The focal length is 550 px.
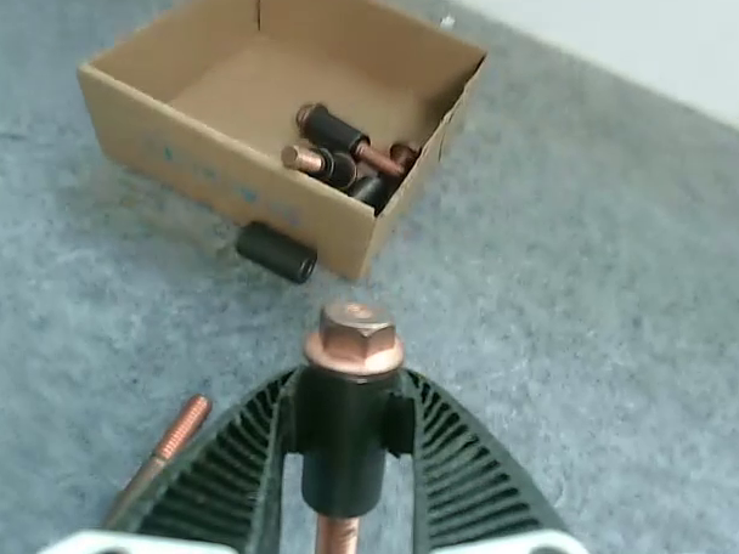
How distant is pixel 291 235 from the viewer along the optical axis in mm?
260

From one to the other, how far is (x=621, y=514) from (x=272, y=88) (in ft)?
0.952

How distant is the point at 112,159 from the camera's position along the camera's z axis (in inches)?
11.30

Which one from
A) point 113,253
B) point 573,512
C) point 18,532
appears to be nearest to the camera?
point 18,532

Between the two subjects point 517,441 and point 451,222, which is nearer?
point 517,441

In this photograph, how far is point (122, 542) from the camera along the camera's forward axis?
71 mm

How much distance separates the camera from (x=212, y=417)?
0.725 ft

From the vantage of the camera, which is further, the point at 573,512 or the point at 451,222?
the point at 451,222

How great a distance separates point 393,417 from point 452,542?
0.036 m

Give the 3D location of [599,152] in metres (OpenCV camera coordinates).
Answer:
(0.149, -0.081, 0.352)

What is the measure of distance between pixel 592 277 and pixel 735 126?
0.211m

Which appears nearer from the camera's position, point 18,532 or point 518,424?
point 18,532

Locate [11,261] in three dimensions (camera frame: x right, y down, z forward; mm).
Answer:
(-158, -7, 246)

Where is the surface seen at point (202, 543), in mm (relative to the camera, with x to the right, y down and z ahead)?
(-23, 37, 76)

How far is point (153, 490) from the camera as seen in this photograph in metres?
0.084

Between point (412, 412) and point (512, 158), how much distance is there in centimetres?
26.0

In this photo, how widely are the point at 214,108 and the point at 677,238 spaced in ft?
0.917

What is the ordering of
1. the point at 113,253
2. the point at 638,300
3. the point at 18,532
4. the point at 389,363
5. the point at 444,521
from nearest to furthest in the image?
the point at 444,521, the point at 389,363, the point at 18,532, the point at 113,253, the point at 638,300

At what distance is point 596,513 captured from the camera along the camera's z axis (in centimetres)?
22.1

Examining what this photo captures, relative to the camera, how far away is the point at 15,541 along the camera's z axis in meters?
0.188

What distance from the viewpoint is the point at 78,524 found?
194 mm

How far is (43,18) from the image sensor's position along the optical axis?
0.344 metres

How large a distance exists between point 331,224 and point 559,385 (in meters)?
0.128
